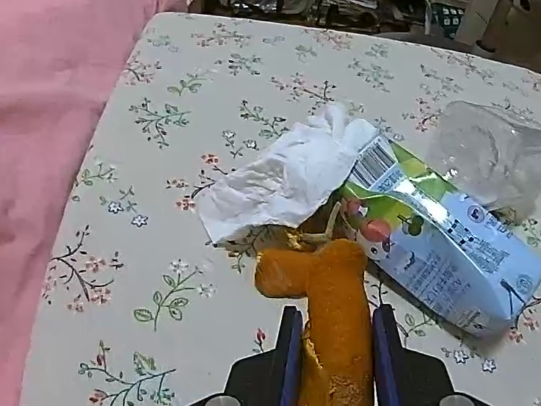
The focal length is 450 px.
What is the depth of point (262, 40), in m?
0.42
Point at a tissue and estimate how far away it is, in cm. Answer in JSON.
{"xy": [307, 161], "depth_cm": 24.1}
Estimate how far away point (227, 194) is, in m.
0.25
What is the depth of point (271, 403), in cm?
7.9
